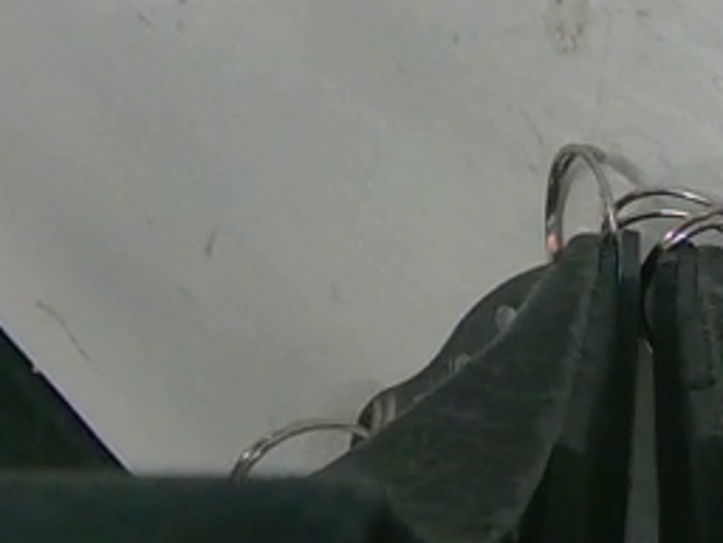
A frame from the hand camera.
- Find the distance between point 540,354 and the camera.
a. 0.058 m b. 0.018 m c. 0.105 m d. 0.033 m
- c.
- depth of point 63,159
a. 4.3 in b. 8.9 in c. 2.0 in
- b.
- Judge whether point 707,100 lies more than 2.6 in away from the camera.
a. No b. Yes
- b.
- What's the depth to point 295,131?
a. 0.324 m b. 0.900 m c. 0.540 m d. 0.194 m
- d.
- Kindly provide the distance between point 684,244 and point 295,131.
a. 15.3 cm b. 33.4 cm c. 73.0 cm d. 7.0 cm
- d.
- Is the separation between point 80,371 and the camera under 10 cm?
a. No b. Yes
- a.
